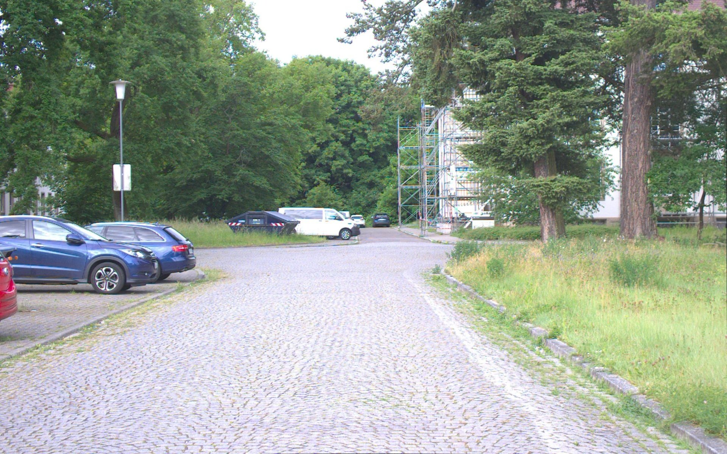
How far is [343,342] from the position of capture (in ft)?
51.4

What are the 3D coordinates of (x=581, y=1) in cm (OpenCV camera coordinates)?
(705, -701, 4142)

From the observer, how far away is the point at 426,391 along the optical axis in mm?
11321

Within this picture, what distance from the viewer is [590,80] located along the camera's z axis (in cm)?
3740

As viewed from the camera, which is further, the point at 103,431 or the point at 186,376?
the point at 186,376

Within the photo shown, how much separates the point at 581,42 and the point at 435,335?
23.0 meters

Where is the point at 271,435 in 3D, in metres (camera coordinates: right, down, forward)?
(-0.62, 1.46, 8.97)

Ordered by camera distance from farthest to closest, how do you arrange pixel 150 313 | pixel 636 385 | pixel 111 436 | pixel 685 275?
pixel 685 275 → pixel 150 313 → pixel 636 385 → pixel 111 436

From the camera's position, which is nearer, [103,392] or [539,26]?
[103,392]

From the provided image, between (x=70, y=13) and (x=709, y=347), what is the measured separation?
3578 centimetres

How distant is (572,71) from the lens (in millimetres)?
37148

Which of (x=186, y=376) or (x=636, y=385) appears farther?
(x=186, y=376)

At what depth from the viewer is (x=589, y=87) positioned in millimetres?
37723

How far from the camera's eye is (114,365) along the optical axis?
1364cm

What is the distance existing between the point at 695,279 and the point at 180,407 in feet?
48.4

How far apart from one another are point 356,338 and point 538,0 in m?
22.6

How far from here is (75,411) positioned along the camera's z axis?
33.9 feet

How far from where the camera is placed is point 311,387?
1152 centimetres

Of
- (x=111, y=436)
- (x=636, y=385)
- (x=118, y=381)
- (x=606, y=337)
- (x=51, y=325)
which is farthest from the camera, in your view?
(x=51, y=325)

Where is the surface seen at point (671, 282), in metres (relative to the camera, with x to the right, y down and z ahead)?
(5.15, 1.00, 21.48)

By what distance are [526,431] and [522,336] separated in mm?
8348

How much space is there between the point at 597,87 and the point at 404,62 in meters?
8.55

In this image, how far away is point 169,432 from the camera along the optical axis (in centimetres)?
923
